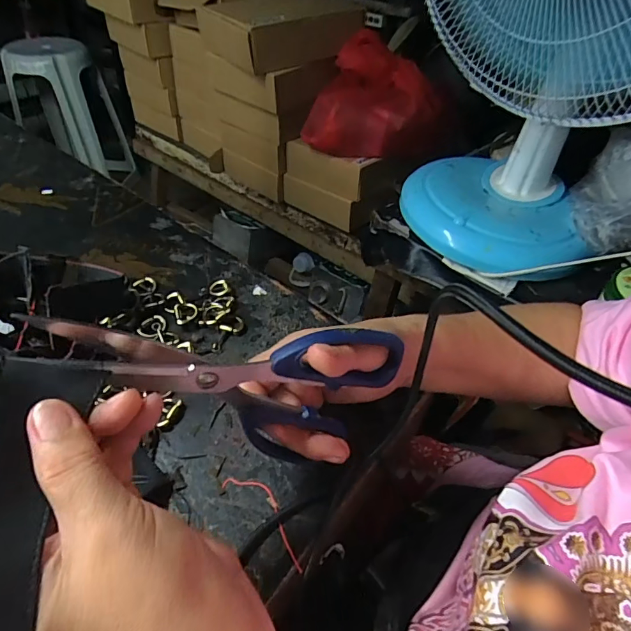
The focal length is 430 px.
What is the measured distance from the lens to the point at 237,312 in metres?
0.396

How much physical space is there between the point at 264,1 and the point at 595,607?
1074 mm

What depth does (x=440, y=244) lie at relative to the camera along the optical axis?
612 mm

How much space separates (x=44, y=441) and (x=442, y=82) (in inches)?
61.72

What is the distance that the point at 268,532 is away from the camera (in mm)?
264

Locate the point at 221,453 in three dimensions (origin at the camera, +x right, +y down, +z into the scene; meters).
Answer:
(-0.064, 0.095, 0.297)

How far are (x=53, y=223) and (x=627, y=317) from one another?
0.539m

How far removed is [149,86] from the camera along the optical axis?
45.75 inches

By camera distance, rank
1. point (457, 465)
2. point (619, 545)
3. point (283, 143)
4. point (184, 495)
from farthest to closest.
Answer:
1. point (283, 143)
2. point (457, 465)
3. point (184, 495)
4. point (619, 545)

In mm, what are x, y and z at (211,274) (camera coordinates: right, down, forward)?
(-104, -41, 433)

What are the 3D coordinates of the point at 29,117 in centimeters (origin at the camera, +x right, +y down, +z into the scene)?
(-144.8, -100.1, 219.2)

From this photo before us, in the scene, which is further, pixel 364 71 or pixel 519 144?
pixel 364 71

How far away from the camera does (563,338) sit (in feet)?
1.145

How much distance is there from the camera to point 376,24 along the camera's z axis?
1710 mm

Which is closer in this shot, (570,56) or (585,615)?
(585,615)

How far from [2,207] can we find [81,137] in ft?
5.193

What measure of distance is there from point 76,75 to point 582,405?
6.205 feet

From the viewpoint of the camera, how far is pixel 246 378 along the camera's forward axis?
0.728ft

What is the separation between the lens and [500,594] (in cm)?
21.9

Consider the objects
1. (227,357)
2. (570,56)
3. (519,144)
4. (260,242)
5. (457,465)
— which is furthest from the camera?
(260,242)

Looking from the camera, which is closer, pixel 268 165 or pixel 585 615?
pixel 585 615

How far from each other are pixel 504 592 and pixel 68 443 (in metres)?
0.215

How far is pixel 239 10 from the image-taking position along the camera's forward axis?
0.908m
